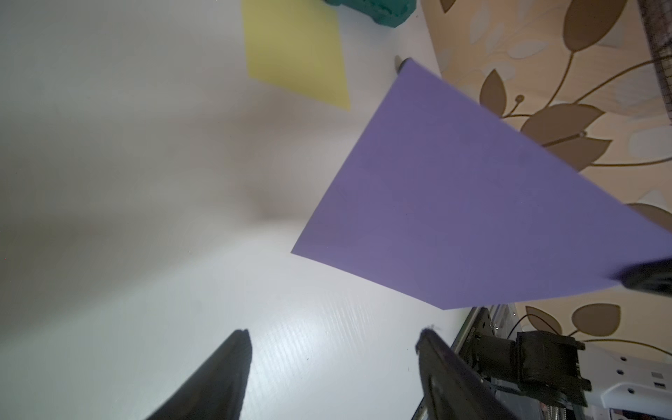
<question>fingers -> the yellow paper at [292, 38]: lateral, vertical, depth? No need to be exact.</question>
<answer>left 5 centimeters / up 13 centimeters / forward 27 centimeters</answer>
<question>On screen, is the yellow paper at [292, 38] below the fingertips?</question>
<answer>no</answer>
